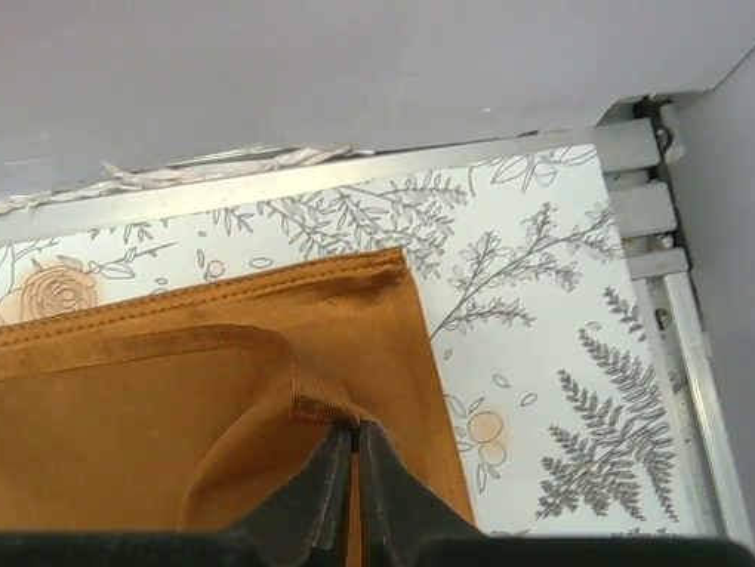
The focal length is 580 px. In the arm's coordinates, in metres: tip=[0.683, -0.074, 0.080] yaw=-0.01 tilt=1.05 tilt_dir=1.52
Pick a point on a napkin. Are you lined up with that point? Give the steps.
Napkin: at (108, 400)
Where the gripper would land if lowered vertically: (344, 443)
Gap right in the picture ≈ -0.081 m
Gap up in the picture ≈ 0.014 m
Picture right, in the arm's axes = (cos(yaw), sin(yaw)) = (cos(-0.01), sin(-0.01)) = (1.000, -0.010)
Picture up, in the arm's axes = (-sin(yaw), cos(yaw)) = (0.010, 1.000)
Move = gap right × picture right + gap up × picture up = -0.081 × (1.000, -0.010) + 0.014 × (0.010, 1.000) = (-0.081, 0.015) m
Target = tip + move = (0.683, -0.074) + (-0.081, 0.015) = (0.602, -0.059) m
Distance to move = √((-0.081)² + 0.015²) = 0.082 m
Lined up (within 0.02 m)? 0.082 ≥ 0.02, so no
